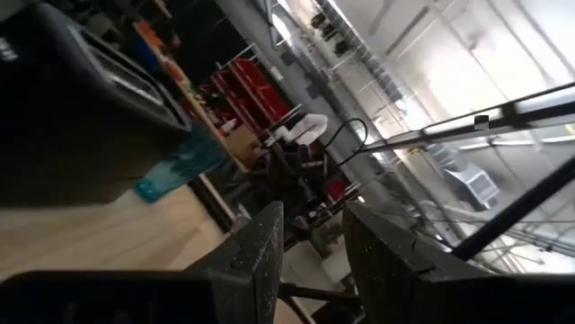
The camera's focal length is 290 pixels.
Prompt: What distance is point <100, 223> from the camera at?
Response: 37.7 cm

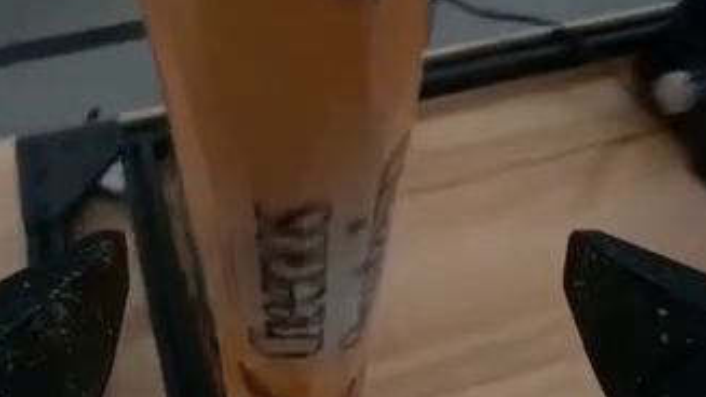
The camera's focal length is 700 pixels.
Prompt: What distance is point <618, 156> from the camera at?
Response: 44.3 cm

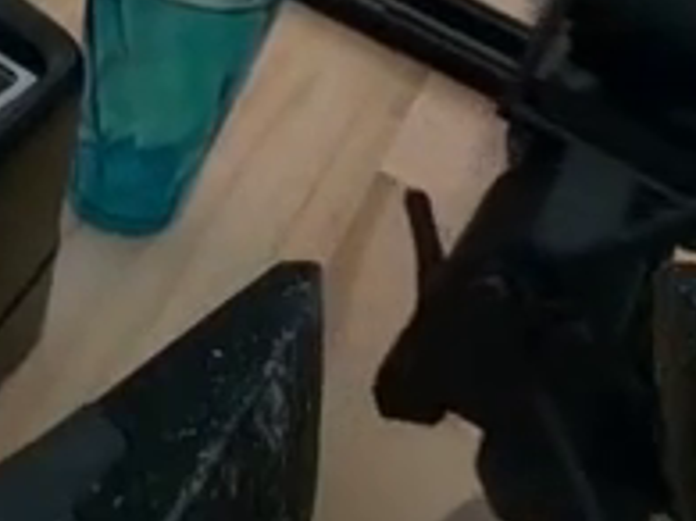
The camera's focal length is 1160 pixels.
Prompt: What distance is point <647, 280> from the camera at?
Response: 33.1 cm

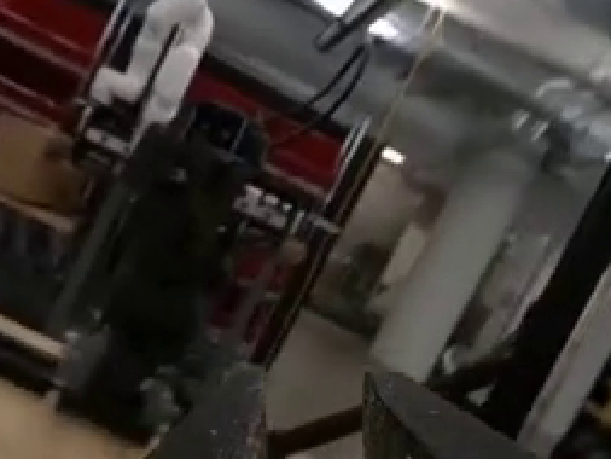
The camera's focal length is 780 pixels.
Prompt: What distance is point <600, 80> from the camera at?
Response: 469.4 cm

